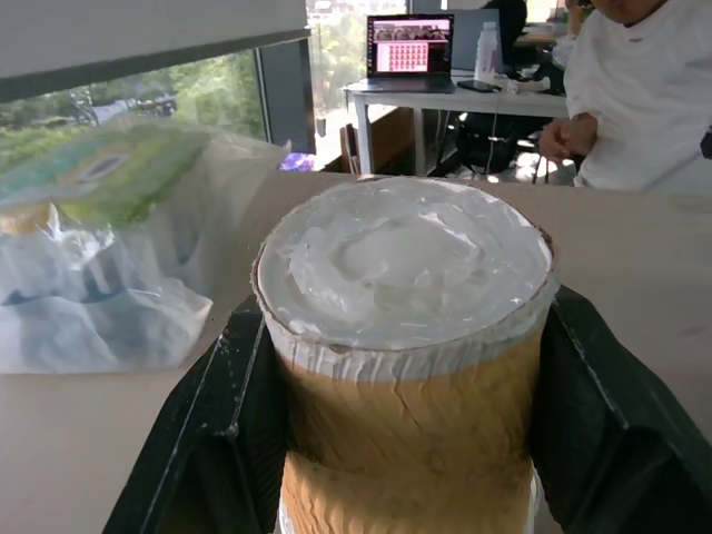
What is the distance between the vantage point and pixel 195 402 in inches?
2.37

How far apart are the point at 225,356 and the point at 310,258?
0.021 metres

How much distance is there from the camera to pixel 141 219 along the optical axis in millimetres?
324

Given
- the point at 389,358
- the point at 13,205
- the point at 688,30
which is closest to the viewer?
the point at 389,358

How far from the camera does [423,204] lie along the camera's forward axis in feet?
0.283

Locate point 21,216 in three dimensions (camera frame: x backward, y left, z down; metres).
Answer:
(-0.306, 0.237, -0.037)

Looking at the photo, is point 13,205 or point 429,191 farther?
point 13,205

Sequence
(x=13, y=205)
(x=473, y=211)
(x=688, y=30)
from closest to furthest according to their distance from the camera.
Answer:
(x=473, y=211)
(x=13, y=205)
(x=688, y=30)

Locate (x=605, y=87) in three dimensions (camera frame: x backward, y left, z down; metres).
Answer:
(-0.951, -0.544, -0.396)

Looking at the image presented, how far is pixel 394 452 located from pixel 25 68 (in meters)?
0.760

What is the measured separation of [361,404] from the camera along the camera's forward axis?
63 mm

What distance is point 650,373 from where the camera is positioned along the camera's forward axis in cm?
6.0

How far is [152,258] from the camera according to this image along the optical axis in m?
0.335

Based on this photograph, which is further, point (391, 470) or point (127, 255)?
point (127, 255)

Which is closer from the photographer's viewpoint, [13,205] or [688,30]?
[13,205]

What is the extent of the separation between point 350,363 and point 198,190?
1.296 ft

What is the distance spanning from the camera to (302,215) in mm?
88

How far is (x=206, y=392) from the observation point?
0.061 meters

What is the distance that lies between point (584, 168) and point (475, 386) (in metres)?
1.117

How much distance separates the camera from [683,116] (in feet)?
2.843

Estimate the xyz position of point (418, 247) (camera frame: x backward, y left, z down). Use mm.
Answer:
(-76, -11, -4)

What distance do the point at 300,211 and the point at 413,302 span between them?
3.5 centimetres
